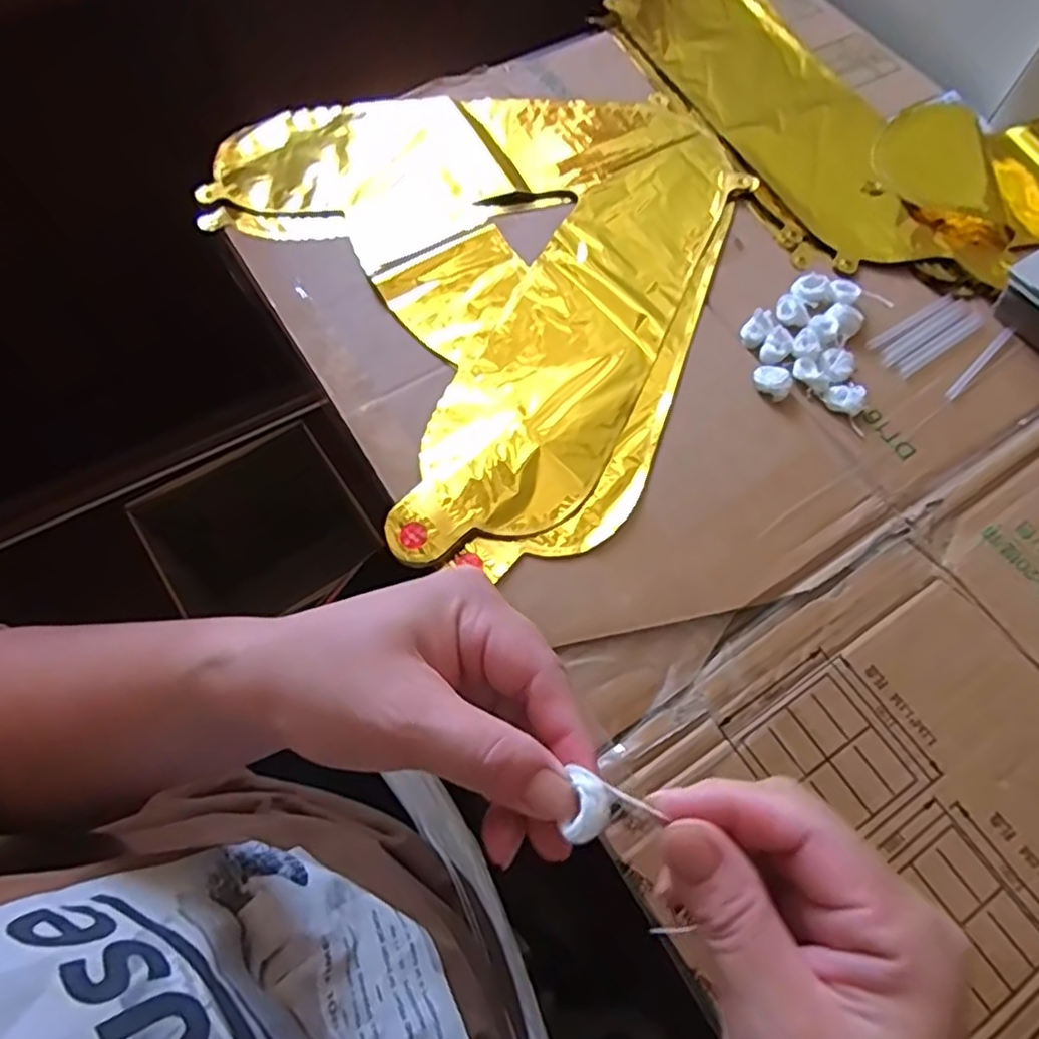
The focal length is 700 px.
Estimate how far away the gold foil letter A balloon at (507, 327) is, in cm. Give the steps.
Edges: (196, 191), (754, 191)
Real size ~ 38.5 cm
Size in the image = 754 - 196 = 558 px
Distance = focal length * real size / size in the image = 700 * 38.5 / 558 = 48.3 cm
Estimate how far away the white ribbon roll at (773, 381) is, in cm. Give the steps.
Edges: (752, 380), (793, 380)
Real size ~ 2.6 cm
Size in the image = 793 - 752 = 41 px
Distance = focal length * real size / size in the image = 700 * 2.6 / 41 = 44.4 cm
